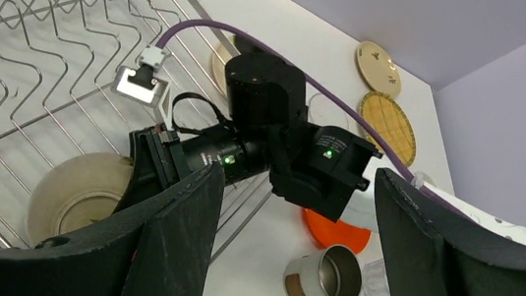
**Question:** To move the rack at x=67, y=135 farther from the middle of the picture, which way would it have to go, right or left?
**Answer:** left

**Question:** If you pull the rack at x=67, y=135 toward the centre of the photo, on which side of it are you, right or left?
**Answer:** right

